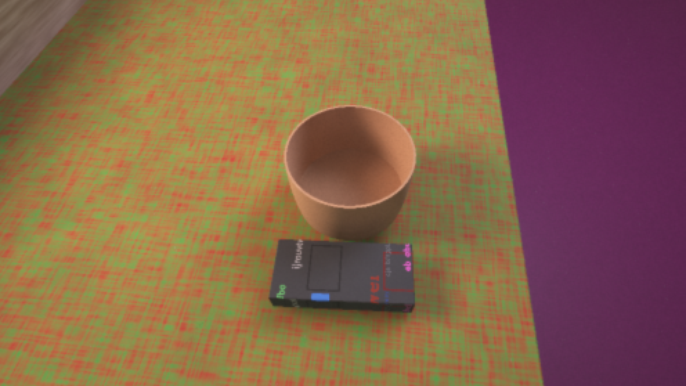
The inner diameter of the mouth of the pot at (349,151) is 5 inches.
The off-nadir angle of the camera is 33 degrees.
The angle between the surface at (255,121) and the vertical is 90 degrees.
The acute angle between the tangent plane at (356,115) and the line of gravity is 1 degree.
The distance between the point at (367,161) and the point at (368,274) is 6 inches.
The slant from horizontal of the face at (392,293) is 0 degrees.
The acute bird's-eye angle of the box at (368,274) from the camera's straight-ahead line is 85 degrees.
